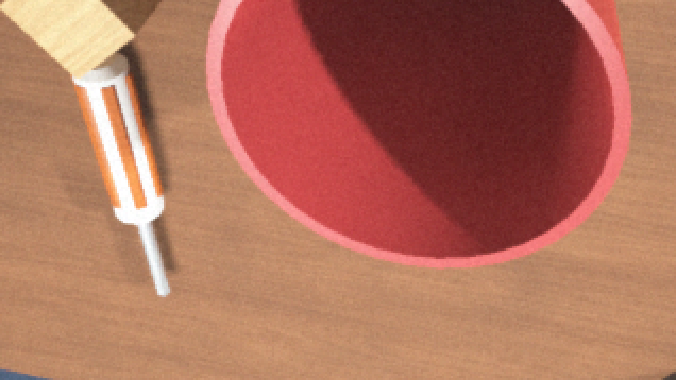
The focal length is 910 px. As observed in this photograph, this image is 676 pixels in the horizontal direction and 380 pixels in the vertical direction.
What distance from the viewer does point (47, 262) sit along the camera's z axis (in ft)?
1.331

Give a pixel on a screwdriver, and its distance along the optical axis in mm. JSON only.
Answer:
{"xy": [124, 151], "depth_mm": 321}

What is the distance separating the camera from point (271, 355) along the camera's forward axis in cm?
41.1

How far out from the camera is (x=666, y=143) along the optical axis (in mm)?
282

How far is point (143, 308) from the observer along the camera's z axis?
411 mm

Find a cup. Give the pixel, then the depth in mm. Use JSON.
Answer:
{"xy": [430, 62], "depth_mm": 242}

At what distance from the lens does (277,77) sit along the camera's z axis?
0.205m

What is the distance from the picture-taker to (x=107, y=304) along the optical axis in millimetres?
416

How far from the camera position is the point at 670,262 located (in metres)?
0.314

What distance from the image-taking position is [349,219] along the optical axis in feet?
0.677
